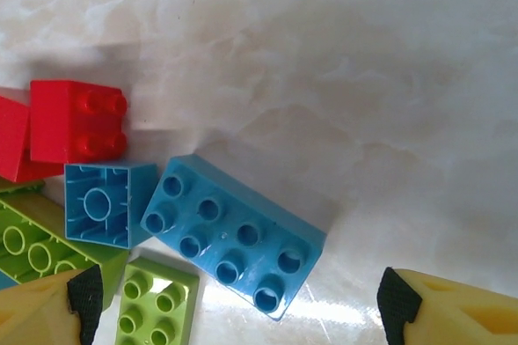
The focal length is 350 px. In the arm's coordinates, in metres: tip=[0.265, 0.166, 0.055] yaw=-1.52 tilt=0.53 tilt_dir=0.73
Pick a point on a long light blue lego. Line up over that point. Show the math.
Long light blue lego: at (232, 236)
Going straight down, the gripper lands at: (266, 253)
Offset right in the image ≈ -0.013 m
Offset up in the image ≈ 0.005 m
Image right, in the arm's axes = (cos(yaw), sin(yaw)) = (cos(-1.52), sin(-1.52)) = (0.051, -0.999)
Image up, in the arm's axes = (-sin(yaw), cos(yaw)) = (0.999, 0.051)
Move = offset right * image right + offset up * image up = -0.013 * (0.051, -0.999) + 0.005 * (0.999, 0.051) = (0.004, 0.013) m
New position = tip + move = (0.265, 0.166) + (0.004, 0.013) = (0.269, 0.179) m
Length of the move = sqrt(0.004^2 + 0.013^2) = 0.014 m
Lined up already (within 0.02 m)? 0.014 < 0.02, so yes
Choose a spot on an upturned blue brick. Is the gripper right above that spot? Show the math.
Upturned blue brick: at (101, 203)
Going straight down, the gripper lands at: (266, 253)
Offset right in the image ≈ -0.068 m
Offset up in the image ≈ 0.013 m
Image right, in the arm's axes = (cos(yaw), sin(yaw)) = (cos(-1.52), sin(-1.52)) = (0.051, -0.999)
Image up, in the arm's axes = (-sin(yaw), cos(yaw)) = (0.999, 0.051)
Move = offset right * image right + offset up * image up = -0.068 * (0.051, -0.999) + 0.013 * (0.999, 0.051) = (0.010, 0.069) m
New position = tip + move = (0.265, 0.166) + (0.010, 0.069) = (0.275, 0.235) m
Length of the move = sqrt(0.010^2 + 0.069^2) = 0.070 m
Lined up (within 0.02 m)? 0.070 >= 0.02, so no
